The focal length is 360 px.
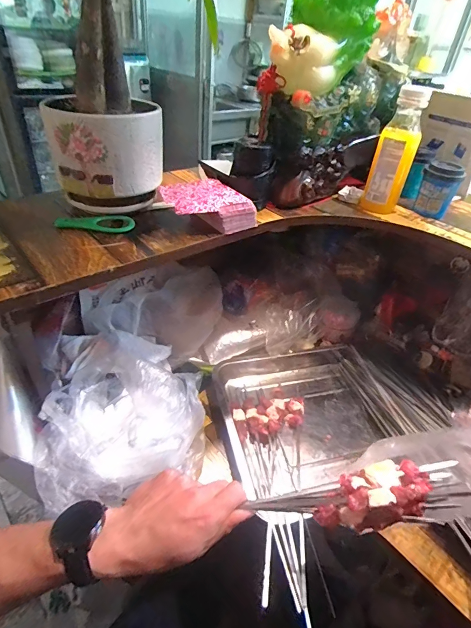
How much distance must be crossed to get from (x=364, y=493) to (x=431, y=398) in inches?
13.58

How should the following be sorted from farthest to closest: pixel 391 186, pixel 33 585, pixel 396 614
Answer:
pixel 396 614 > pixel 391 186 > pixel 33 585

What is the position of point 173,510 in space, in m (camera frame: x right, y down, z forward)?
(-0.061, 0.194, 0.359)

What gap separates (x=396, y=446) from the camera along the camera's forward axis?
0.444 m

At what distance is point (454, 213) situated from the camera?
2.030 feet

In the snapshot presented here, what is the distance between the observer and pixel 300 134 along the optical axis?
544 millimetres

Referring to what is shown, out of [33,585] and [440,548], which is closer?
[33,585]

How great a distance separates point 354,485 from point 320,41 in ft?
1.806

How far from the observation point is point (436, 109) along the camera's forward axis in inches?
24.53

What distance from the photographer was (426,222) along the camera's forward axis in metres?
0.580

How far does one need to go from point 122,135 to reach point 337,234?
513 millimetres

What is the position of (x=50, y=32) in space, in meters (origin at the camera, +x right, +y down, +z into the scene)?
(-1.036, -1.584, 2.047)

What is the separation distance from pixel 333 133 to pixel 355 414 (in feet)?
1.550

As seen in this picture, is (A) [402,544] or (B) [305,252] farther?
(B) [305,252]

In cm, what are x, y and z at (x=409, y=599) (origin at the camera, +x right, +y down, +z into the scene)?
(43.1, 70.7, 90.2)

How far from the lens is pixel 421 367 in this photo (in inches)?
28.30

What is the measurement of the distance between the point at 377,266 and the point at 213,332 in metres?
0.396

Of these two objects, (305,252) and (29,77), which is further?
(29,77)

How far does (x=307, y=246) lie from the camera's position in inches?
31.96

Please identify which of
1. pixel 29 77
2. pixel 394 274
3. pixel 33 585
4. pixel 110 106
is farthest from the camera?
pixel 29 77

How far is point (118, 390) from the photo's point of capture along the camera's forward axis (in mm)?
562

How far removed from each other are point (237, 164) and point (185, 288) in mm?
263

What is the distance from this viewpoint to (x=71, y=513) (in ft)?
1.226
